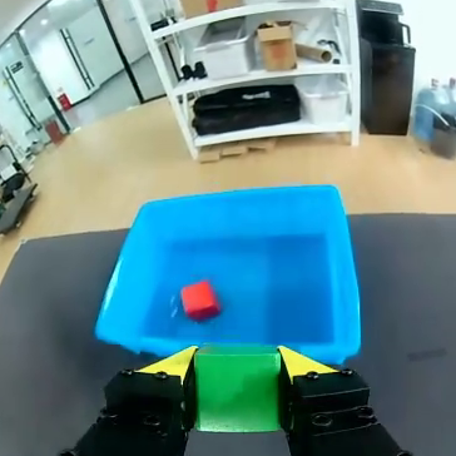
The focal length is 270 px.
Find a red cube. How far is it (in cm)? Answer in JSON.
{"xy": [201, 305], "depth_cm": 25.3}
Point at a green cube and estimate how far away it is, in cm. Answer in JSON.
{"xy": [237, 376], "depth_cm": 9.4}
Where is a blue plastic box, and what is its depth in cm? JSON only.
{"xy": [273, 251], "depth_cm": 30.7}
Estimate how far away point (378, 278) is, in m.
0.26
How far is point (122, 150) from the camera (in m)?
2.15
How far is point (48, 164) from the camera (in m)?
2.67
